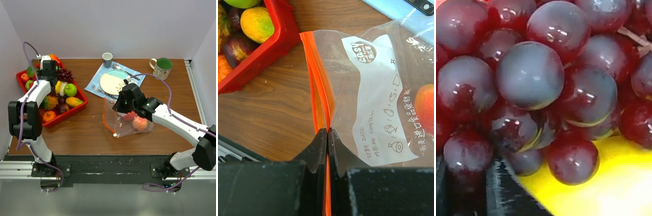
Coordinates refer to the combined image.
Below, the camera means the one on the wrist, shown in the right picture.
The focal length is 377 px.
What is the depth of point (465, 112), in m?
0.114
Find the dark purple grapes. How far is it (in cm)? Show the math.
Position in the image: (561, 53)
Endpoints: (536, 10), (584, 44)
Span in pixels = √((584 − 536)² + (44 − 10)²) = 59 px
Actual span ≈ 1.9 cm
Depth = focal length × actual span / span in pixels = 377 × 1.9 / 59 = 12.1 cm
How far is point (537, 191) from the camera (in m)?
0.158
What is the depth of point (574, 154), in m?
0.131
